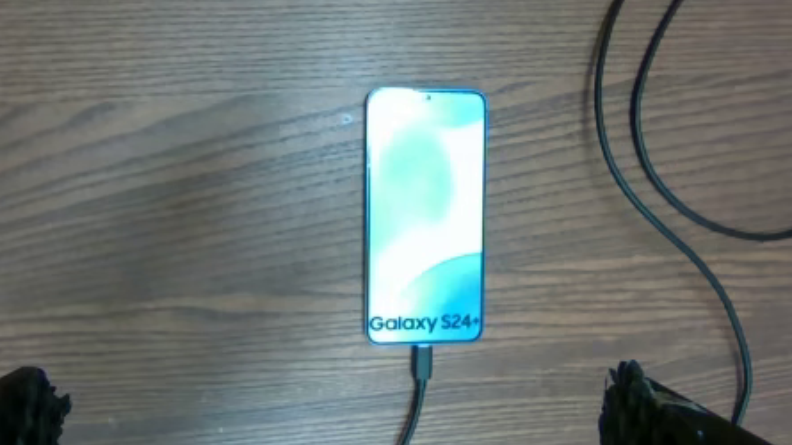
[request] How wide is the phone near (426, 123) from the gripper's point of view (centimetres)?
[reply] 7.4 cm.
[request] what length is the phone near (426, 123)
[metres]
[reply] 0.157 m.
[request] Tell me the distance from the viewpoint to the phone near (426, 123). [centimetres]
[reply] 35.5 cm.
